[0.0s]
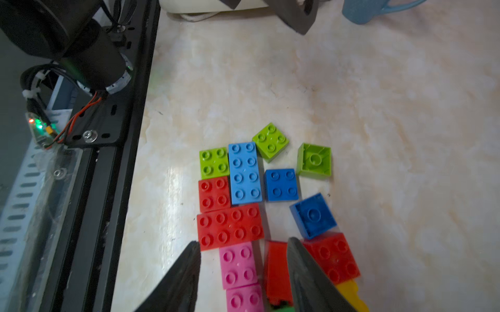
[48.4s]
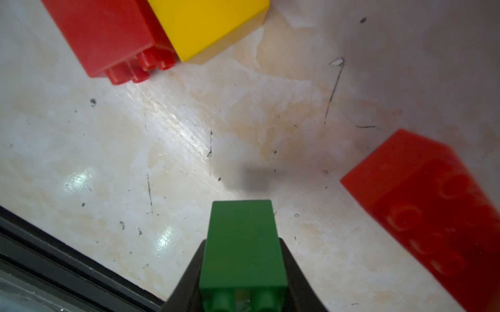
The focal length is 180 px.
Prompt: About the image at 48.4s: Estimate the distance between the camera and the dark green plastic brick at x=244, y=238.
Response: Roughly 7.7 centimeters

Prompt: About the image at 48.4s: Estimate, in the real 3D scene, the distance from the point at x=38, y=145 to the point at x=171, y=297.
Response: Roughly 13.5 centimeters

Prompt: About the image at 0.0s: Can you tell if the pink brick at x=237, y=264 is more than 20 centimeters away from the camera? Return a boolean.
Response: False

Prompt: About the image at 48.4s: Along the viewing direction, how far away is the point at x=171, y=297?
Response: Roughly 6.0 centimeters

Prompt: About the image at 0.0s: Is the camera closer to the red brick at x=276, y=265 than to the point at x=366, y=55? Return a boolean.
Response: True

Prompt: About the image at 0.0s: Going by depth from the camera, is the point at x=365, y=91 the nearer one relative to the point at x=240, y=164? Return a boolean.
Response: False

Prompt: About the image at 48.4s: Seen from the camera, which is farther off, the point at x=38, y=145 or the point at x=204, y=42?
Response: The point at x=38, y=145

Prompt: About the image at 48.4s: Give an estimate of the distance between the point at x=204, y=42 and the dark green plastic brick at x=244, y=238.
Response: Roughly 7.7 centimeters

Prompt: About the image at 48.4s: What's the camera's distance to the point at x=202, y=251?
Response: Roughly 8.3 centimeters

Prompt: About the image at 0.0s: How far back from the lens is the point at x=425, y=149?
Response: Roughly 22.2 centimeters

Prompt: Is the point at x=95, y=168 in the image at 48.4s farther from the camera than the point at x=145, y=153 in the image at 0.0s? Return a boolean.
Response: False

